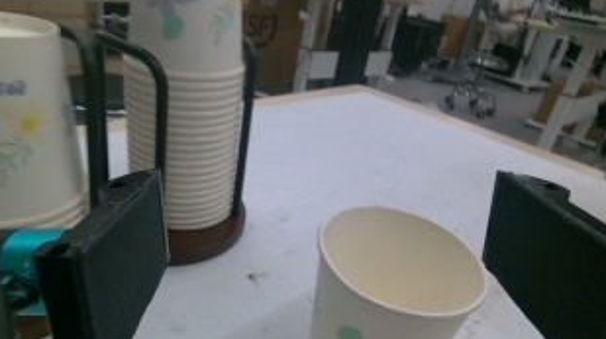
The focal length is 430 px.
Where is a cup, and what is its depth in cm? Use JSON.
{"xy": [403, 279], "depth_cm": 20.7}
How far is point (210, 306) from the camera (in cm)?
24.3
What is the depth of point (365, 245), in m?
0.204
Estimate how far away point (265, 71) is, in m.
2.715
